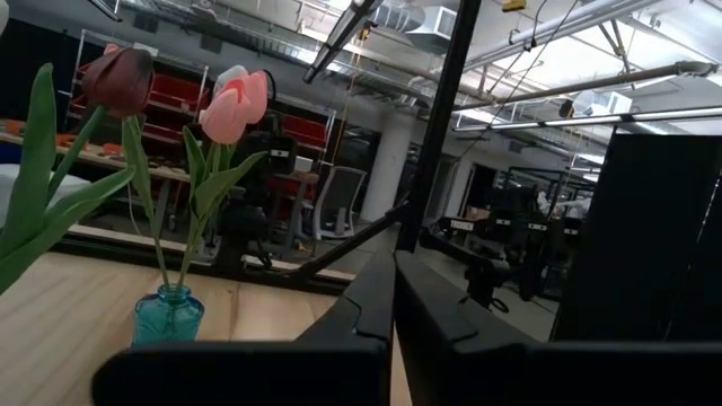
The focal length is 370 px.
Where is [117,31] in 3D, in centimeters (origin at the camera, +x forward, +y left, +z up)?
(425.6, 289.0, 206.5)

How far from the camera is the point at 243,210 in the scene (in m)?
0.71

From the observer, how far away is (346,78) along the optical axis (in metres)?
5.01

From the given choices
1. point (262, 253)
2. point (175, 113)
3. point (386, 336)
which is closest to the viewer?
point (386, 336)

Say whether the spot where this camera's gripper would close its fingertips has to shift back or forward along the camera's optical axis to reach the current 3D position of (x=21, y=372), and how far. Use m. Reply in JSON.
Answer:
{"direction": "forward", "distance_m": 0.250}

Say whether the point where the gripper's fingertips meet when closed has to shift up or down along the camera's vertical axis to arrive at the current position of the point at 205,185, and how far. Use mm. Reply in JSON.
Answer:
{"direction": "up", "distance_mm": 37}

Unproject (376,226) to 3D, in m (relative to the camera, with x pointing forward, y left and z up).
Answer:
(0.796, -0.028, -0.043)

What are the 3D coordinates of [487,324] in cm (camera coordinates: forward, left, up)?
(6.3, -2.2, -2.1)

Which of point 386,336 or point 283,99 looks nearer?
point 386,336

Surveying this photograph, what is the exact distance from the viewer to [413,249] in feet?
2.71

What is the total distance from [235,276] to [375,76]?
4.57m

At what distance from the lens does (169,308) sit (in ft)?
1.27

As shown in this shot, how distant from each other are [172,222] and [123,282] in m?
2.67

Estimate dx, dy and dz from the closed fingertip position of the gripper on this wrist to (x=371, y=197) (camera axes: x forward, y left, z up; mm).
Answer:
(5012, -106, 136)

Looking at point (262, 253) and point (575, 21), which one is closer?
point (262, 253)

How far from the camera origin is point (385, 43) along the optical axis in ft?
14.80

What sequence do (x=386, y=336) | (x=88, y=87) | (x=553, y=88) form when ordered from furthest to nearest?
(x=553, y=88), (x=88, y=87), (x=386, y=336)

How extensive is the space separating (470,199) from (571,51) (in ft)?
6.75

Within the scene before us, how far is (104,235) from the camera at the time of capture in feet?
2.45

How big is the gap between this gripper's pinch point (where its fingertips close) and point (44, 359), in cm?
46.7

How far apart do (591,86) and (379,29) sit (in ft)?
8.20

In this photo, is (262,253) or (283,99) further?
(283,99)

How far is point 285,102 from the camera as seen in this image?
4.54m

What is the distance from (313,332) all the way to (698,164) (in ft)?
7.79

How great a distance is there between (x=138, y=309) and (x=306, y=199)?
2.88 metres

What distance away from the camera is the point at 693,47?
10.652 feet

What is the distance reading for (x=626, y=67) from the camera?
361.3cm
